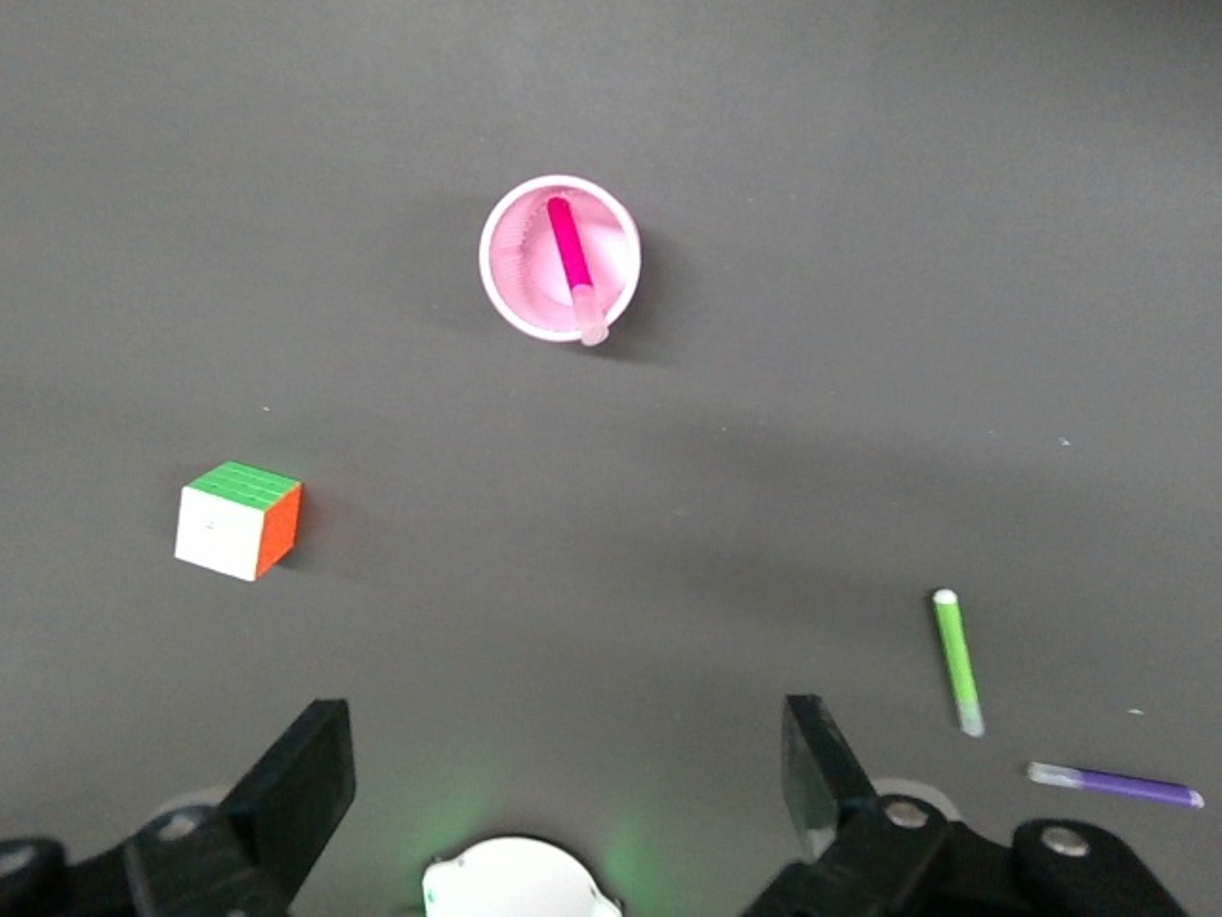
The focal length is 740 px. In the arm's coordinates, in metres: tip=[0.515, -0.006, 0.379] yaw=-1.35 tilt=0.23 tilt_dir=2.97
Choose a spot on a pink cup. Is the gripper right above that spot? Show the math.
Pink cup: at (506, 287)
Spot straight below the gripper: (650, 391)
Gap right in the picture ≈ -0.083 m
Gap up in the picture ≈ 0.079 m
Picture right, in the arm's axes = (cos(yaw), sin(yaw)) = (cos(-1.35), sin(-1.35)) = (0.219, -0.976)
Picture up, in the arm's axes = (-sin(yaw), cos(yaw)) = (0.976, 0.219)
Move = gap right × picture right + gap up × picture up = -0.083 × (0.219, -0.976) + 0.079 × (0.976, 0.219) = (0.059, 0.098) m
Goal = tip + move = (0.515, -0.006) + (0.059, 0.098) = (0.574, 0.092) m
Distance to move = √(0.059² + 0.098²) = 0.114 m
Lined up (within 0.02 m)? 0.114 ≥ 0.02, so no
